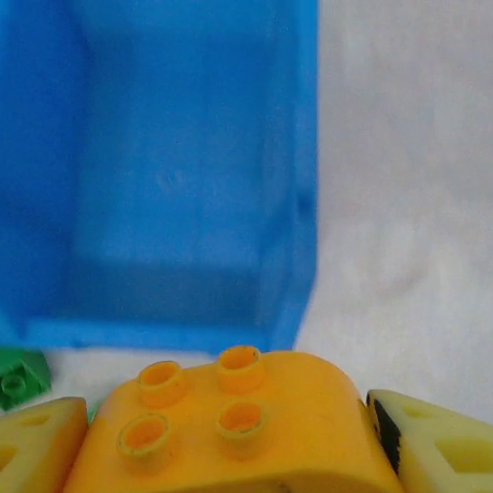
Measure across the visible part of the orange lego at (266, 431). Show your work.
Actual size ≈ 5.1 cm
Edge pixels: (88, 431), (373, 431)
Size in the image = 373 - 88 = 285 px
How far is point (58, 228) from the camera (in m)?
0.26
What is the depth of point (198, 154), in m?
0.29
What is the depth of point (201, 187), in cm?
28.9
